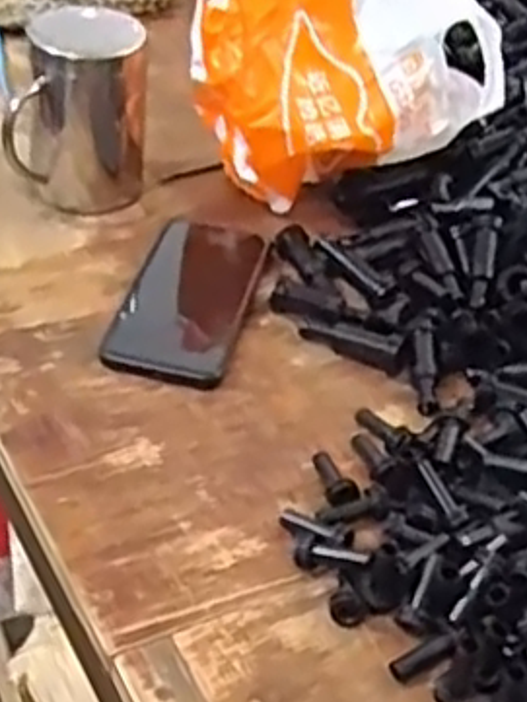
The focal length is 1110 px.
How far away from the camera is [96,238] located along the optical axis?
748 mm

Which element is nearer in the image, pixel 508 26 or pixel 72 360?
pixel 72 360

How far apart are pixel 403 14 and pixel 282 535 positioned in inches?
14.45

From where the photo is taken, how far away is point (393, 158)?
0.768 metres

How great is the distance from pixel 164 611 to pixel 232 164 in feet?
1.215

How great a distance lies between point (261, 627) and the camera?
52.0 centimetres

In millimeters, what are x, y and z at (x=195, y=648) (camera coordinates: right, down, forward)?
(-31, 136, 505)

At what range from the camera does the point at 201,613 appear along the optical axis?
522mm

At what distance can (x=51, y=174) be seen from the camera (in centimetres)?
76.7

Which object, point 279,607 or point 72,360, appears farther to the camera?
point 72,360

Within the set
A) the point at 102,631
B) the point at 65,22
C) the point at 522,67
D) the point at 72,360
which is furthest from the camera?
the point at 522,67

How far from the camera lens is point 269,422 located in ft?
2.063

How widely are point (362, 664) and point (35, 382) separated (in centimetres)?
24.9

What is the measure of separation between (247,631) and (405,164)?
1.299 feet

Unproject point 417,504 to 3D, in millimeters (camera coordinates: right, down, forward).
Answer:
(79, 80, 575)

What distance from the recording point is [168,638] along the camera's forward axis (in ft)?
1.662

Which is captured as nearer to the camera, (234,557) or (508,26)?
(234,557)

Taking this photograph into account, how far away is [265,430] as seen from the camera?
62.4 cm

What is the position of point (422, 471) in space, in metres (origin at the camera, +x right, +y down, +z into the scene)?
(0.082, 0.062, 0.573)

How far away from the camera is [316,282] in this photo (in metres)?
0.711

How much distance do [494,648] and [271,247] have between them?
324mm

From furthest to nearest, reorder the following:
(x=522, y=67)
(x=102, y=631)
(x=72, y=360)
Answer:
(x=522, y=67), (x=72, y=360), (x=102, y=631)

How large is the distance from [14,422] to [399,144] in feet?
1.070
